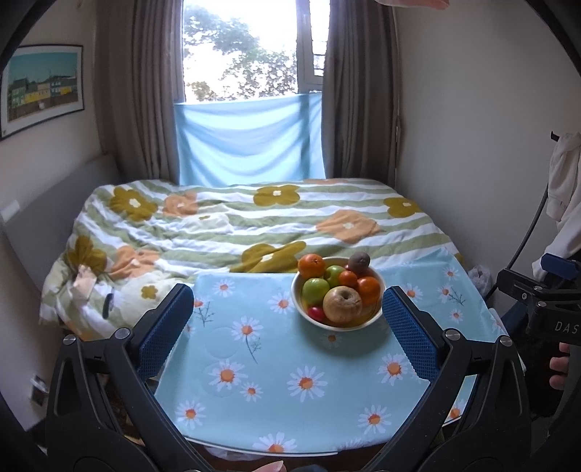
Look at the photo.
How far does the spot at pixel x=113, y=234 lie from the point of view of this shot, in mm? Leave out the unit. 866
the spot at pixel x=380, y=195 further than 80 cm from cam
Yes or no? Yes
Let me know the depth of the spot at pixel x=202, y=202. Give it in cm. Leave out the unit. 122.2
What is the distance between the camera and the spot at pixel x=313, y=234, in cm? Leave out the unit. 96.4
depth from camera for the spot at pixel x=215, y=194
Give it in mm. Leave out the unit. 1265
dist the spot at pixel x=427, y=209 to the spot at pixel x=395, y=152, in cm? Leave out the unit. 50.7
